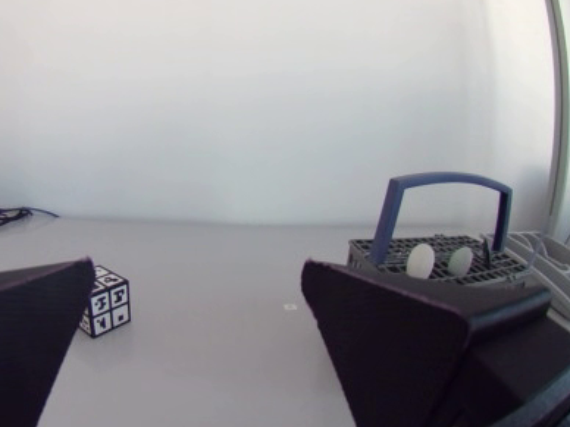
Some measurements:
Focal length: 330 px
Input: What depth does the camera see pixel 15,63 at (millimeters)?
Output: Roughly 563 millimeters.
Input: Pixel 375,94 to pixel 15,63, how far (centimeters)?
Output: Straight line: 94.5 centimeters.
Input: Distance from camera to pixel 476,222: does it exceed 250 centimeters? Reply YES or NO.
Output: NO
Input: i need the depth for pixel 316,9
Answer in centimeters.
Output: 72.9 centimeters.
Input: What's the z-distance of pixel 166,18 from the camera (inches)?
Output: 25.4 inches from the camera.
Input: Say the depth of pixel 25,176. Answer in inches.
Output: 25.5 inches or so.
